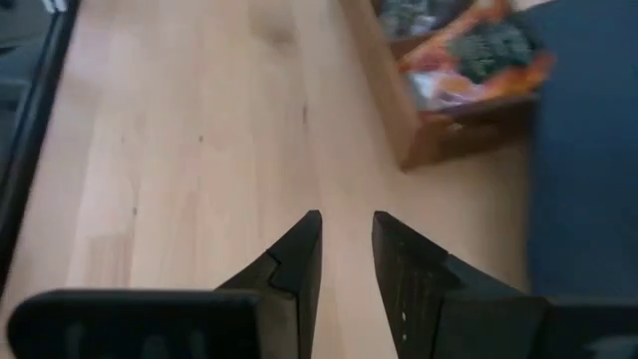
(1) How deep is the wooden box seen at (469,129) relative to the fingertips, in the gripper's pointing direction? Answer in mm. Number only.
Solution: 116
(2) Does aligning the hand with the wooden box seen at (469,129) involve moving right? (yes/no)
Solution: yes
